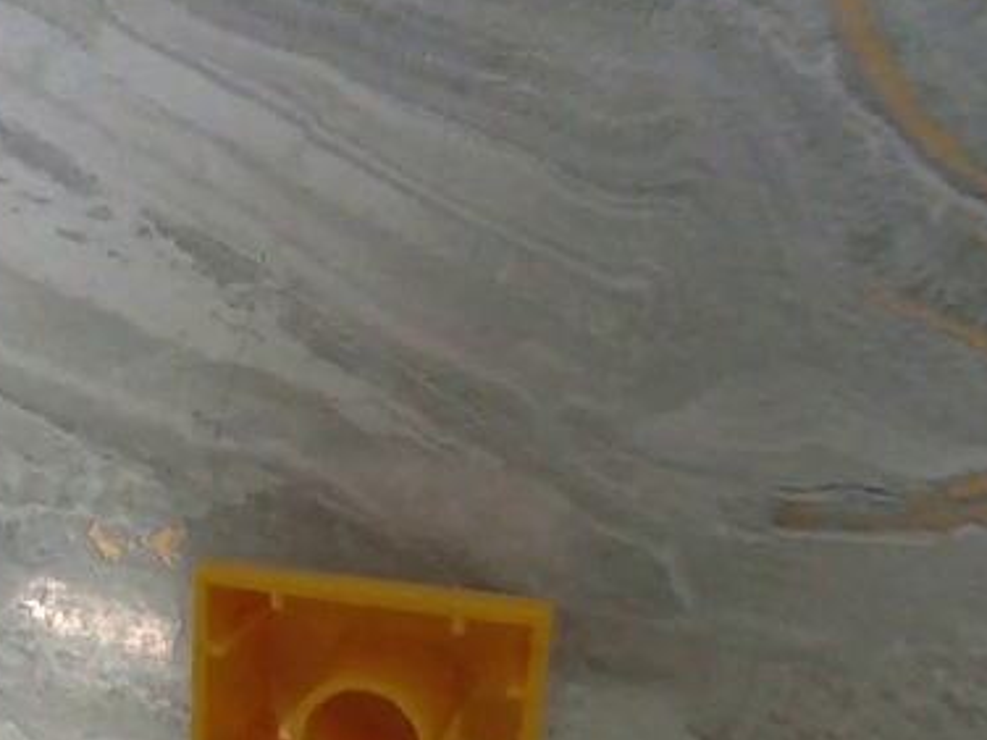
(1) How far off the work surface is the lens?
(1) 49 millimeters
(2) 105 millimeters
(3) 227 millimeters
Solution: 2
